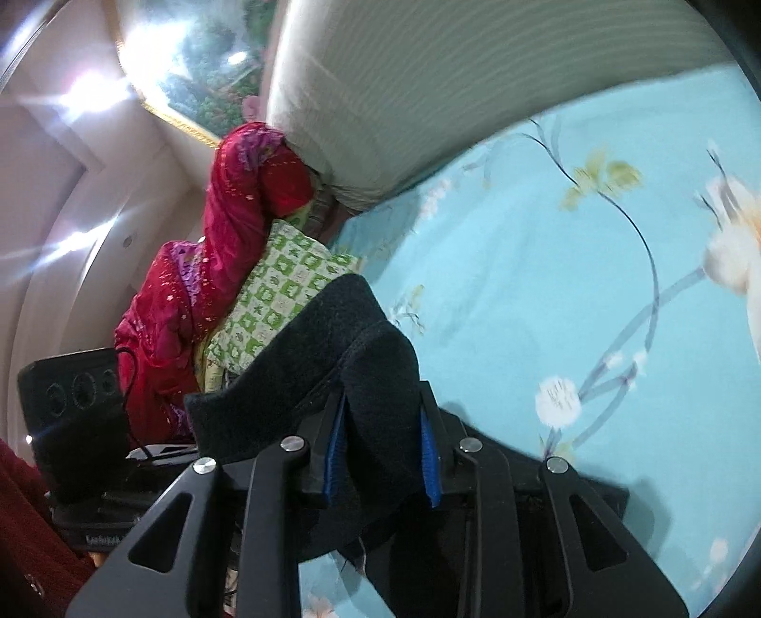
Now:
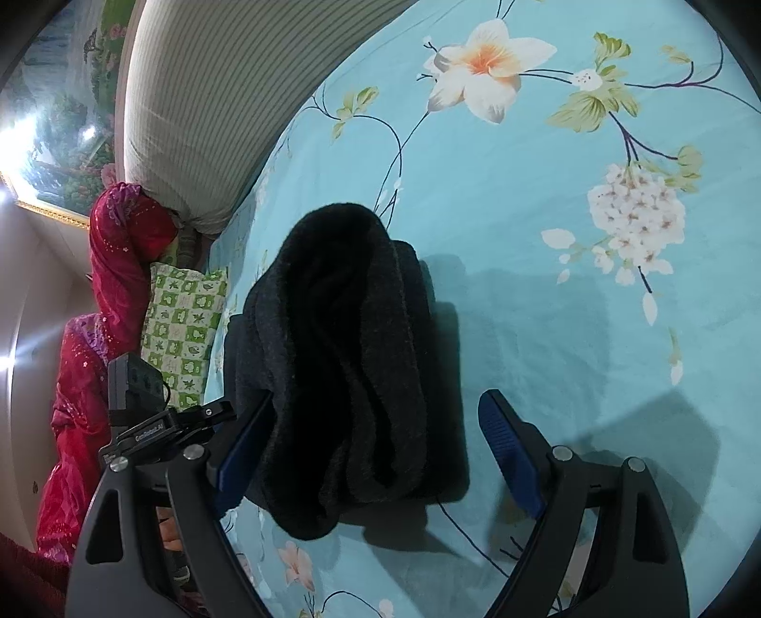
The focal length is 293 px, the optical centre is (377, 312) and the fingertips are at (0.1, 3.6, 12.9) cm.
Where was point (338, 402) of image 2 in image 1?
out of view
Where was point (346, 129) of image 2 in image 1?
[586, 207]
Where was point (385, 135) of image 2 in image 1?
[640, 260]
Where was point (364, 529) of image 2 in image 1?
out of view
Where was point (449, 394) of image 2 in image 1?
out of view
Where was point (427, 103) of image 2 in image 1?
[703, 255]
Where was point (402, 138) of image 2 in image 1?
[661, 284]
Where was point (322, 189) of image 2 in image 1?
[531, 270]
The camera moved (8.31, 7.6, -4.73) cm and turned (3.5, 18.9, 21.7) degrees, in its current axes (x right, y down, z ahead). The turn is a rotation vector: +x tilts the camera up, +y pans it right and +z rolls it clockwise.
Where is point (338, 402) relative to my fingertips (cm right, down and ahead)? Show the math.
In image 1: out of view, so can't triangulate
Depth ≈ 10.0 cm
Right of the camera = (x - centre x) · depth / focal length = (338 - 377) · 10.0 / 293 = -1.3 cm
Down from the camera = (y - centre y) · depth / focal length = (402 - 312) · 10.0 / 293 = 3.1 cm
From the fingertips = (right, down, depth) - fingertips = (-1.3, 3.1, 10.0) - (0.1, 3.6, 12.9) = (-1.4, -0.5, -2.9) cm
If I closed now, would that point be between the fingertips? maybe
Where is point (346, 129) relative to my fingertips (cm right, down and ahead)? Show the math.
In image 1: (586, 207)
Lens distortion: too large to triangulate
Depth ≈ 24.3 cm
Right of the camera ≈ -3.0 cm
Down from the camera ≈ -17.7 cm
From the fingertips = (right, down, depth) - fingertips = (-3.0, -17.7, 24.3) - (0.1, 3.6, 12.9) = (-3.1, -21.3, 11.4) cm
If I closed now, would that point be between the fingertips? no
